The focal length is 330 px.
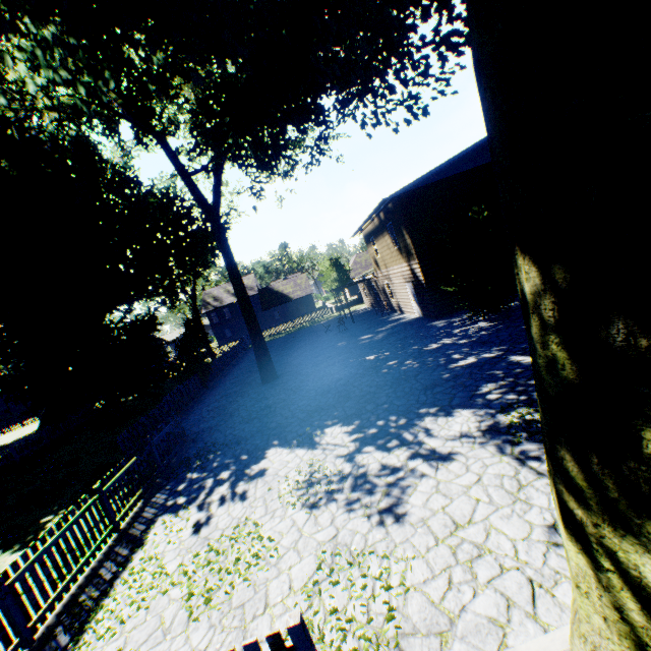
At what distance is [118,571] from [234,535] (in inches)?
96.8

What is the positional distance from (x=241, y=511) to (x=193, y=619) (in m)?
2.23

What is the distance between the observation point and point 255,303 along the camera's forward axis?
205ft

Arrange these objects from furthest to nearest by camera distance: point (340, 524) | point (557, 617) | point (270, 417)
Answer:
1. point (270, 417)
2. point (340, 524)
3. point (557, 617)

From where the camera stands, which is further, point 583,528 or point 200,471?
point 200,471

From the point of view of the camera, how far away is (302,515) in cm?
601

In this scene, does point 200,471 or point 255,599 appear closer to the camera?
point 255,599

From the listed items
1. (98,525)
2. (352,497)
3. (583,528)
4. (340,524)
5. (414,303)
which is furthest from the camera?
(414,303)

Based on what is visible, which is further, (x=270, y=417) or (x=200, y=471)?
(x=270, y=417)

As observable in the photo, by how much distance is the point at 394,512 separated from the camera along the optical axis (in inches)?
208

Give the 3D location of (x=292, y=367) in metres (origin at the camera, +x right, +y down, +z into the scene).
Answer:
(-1.94, 2.47, 19.08)

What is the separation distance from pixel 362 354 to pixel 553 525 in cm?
1215

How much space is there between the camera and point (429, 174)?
54.5ft

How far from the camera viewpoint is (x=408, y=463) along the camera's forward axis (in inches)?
252

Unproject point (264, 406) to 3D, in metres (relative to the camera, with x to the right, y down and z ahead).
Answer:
(-2.51, 3.35, 13.49)

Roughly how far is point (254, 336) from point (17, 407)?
2597 inches

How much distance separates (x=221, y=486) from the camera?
816 cm

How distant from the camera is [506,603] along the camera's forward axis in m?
3.46

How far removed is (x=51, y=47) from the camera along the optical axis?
7.59 metres

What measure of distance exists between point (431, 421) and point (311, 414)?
436 cm

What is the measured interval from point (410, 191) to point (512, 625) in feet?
56.9

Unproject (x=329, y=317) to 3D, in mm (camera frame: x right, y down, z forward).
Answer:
(439, -941, 40156)

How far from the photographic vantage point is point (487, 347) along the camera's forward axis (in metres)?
11.0
